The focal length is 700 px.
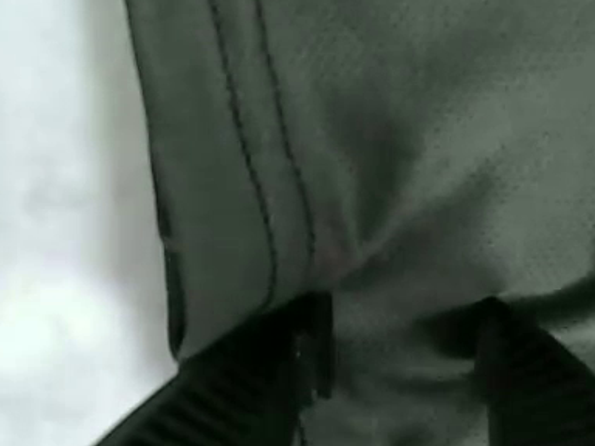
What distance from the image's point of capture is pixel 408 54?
115mm

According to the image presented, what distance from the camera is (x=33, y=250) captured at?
0.438 feet

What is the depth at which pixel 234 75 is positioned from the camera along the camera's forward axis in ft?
0.395

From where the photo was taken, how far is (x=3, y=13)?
116 millimetres

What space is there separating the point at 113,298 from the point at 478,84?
0.078m

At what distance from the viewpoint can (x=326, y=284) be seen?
138 mm

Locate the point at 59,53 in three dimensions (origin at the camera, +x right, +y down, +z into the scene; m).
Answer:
(-0.039, -0.028, 0.119)

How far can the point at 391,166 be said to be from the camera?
123mm

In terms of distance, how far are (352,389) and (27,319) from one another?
0.065m

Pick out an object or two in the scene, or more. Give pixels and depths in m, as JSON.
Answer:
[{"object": "dark shirt", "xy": [488, 75], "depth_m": 0.114}]

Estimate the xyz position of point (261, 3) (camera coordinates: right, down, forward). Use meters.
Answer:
(-0.006, -0.036, 0.115)

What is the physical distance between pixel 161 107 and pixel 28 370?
0.061m

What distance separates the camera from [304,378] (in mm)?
128

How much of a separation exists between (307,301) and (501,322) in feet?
0.122

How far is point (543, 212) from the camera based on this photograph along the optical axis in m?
0.125
